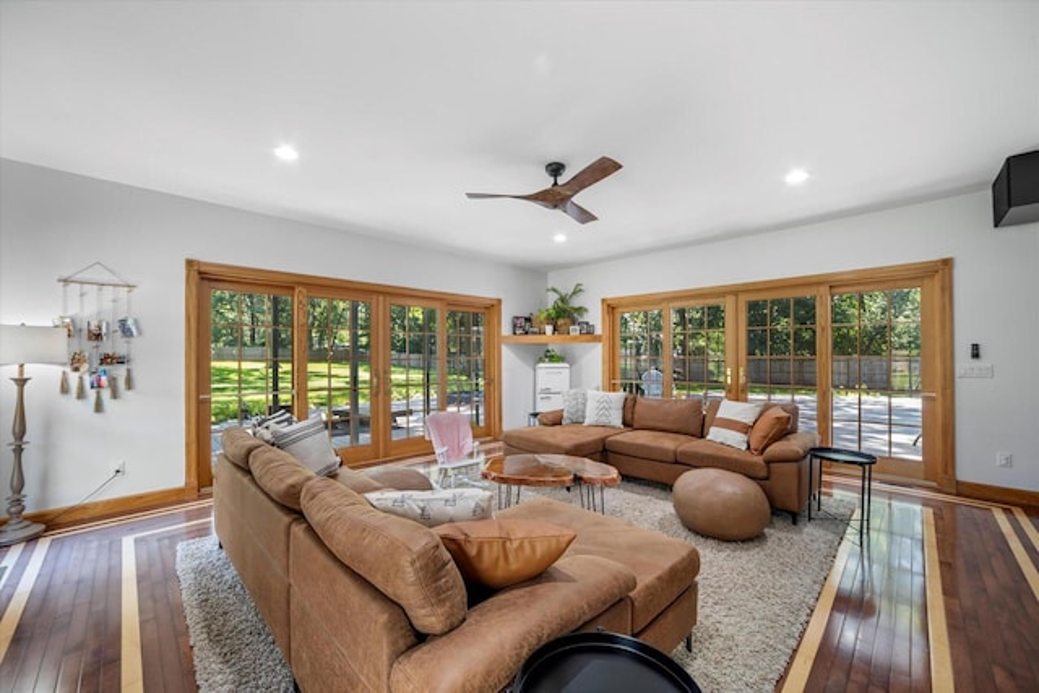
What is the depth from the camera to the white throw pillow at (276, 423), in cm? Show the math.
Edges: (286, 409), (258, 438)
Actual span parallel to the image plane ≈ 26.3 cm
Span in pixels = √((286 − 258)² + (438 − 409)²) = 40 px
Focal length ≈ 450 px
Distance = focal length × actual span ÷ span in pixels = 450 × 26.3 ÷ 40 = 295.9 cm
